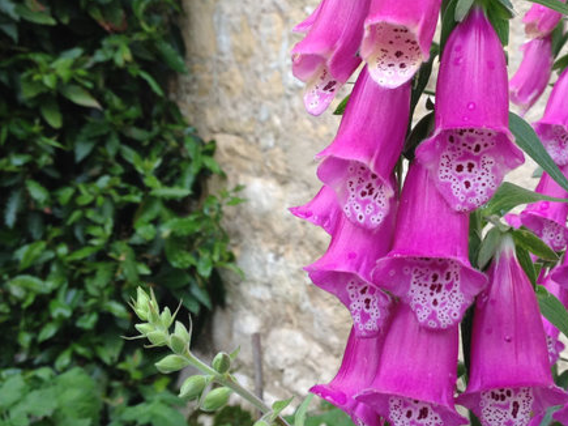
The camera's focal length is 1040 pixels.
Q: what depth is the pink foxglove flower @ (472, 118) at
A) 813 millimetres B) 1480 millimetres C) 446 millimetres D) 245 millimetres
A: D
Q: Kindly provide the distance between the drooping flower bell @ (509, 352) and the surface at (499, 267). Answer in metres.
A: 0.021 metres
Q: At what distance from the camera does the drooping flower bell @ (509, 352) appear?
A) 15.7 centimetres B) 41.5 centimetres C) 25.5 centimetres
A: C
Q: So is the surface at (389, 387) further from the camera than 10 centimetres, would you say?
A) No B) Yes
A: B
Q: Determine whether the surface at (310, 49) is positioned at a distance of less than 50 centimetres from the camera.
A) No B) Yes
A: B
